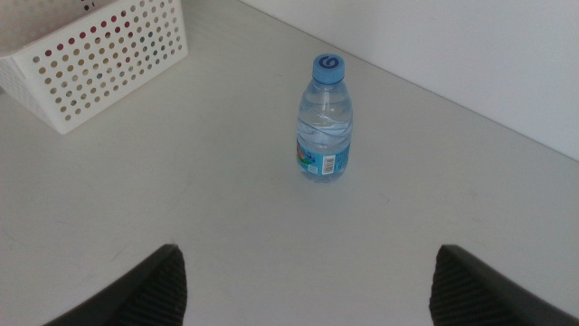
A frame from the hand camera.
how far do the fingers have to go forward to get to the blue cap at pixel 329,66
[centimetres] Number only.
31.4
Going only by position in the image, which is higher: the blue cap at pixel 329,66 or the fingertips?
the blue cap at pixel 329,66
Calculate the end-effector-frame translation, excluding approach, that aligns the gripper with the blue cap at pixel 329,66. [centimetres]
right 3.2, then up 1.9
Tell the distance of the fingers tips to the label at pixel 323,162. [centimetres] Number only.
36.1
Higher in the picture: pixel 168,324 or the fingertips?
the fingertips
